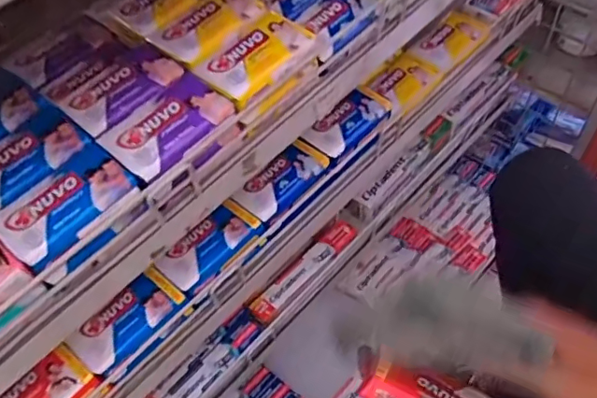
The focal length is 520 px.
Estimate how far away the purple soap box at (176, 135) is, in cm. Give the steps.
Edges: (121, 164), (216, 91)
Physical size ≈ 8.3 cm
Apparent size = √((216 - 121)² + (164 - 91)²) = 120 px
Depth = focal length · physical size / apparent size = 520 · 8.3 / 120 = 36.0 cm
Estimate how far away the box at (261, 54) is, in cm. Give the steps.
Edges: (217, 90), (295, 23)
Physical size ≈ 7.6 cm
Apparent size = √((295 - 217)² + (90 - 23)²) = 103 px
Depth = focal length · physical size / apparent size = 520 · 7.6 / 103 = 38.4 cm
